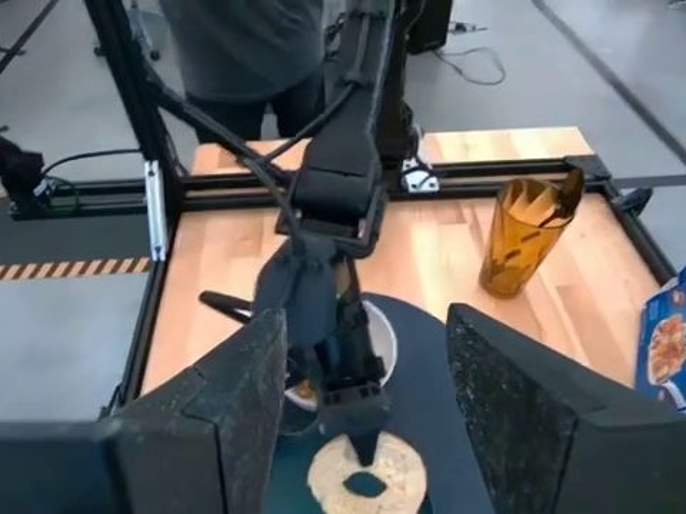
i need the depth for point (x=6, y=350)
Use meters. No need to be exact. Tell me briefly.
In camera coordinates, point (x=6, y=350) has a depth of 1.53 m.
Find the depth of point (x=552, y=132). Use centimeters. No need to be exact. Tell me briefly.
In camera coordinates, point (x=552, y=132) has a depth of 94 cm.
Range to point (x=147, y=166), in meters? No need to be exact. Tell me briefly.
Point (x=147, y=166) appears at a camera distance of 0.71 m.
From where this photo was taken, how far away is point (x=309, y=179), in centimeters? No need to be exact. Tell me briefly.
The z-distance from the camera to point (x=309, y=179) is 37 cm.
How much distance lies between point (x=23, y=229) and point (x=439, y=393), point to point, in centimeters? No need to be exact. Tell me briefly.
The vector from point (x=23, y=229) to point (x=439, y=393) has a length of 204 cm.
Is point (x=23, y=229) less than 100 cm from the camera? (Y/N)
N
